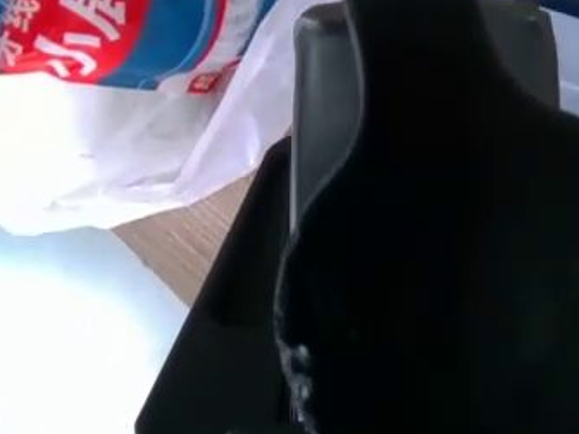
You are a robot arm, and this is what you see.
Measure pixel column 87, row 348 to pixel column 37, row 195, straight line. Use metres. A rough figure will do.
1.5 metres.
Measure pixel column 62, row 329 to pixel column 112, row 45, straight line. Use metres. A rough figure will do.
1.7 metres.
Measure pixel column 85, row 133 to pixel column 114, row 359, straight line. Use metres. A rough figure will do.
1.4 metres.
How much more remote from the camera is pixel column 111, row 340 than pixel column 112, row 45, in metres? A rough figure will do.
1.4 metres.
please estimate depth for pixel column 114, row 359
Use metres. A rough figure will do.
1.6 metres.
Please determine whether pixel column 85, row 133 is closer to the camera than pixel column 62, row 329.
Yes.
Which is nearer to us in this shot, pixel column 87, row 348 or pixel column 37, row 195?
Pixel column 37, row 195.
